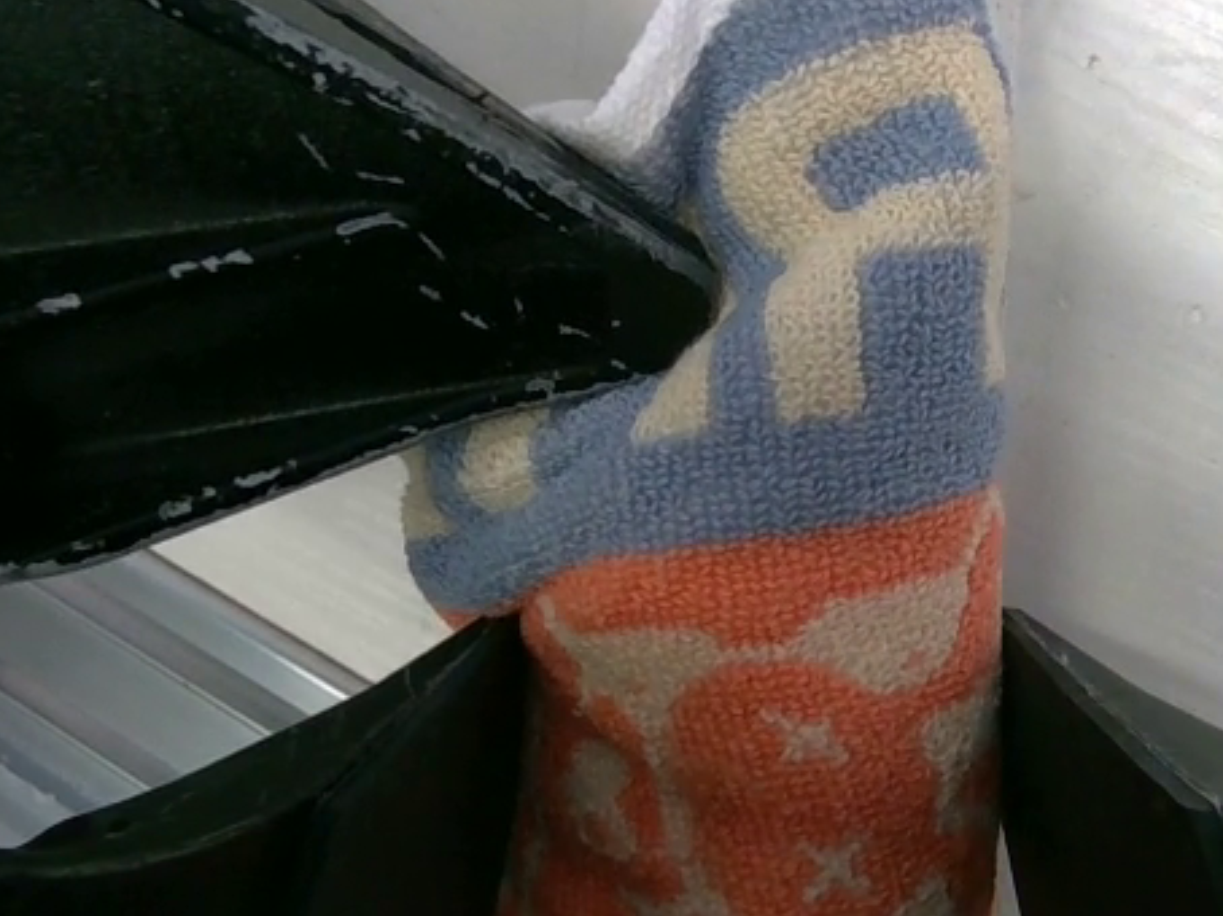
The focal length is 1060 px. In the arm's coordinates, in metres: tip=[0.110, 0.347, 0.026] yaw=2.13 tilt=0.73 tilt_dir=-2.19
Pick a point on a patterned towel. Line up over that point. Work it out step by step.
Patterned towel: pixel (739, 545)
Going straight down, the gripper lands at: (755, 634)
Offset right in the picture ≈ 0.010 m
Offset up in the picture ≈ 0.022 m
Picture right, in the arm's axes = (cos(yaw), sin(yaw)) = (cos(2.13), sin(2.13)) = (-0.531, 0.848)
Picture up, in the arm's axes = (-sin(yaw), cos(yaw)) = (-0.848, -0.531)
Move = offset right × picture right + offset up × picture up = 0.010 × (-0.531, 0.848) + 0.022 × (-0.848, -0.531) = (-0.024, -0.003) m
New position = tip + move = (0.110, 0.347) + (-0.024, -0.003) = (0.086, 0.344) m
Length of the move = √((-0.024)² + (-0.003)²) = 0.024 m
Lined up before the move (within 0.02 m)? 0.024 ≥ 0.02, so no
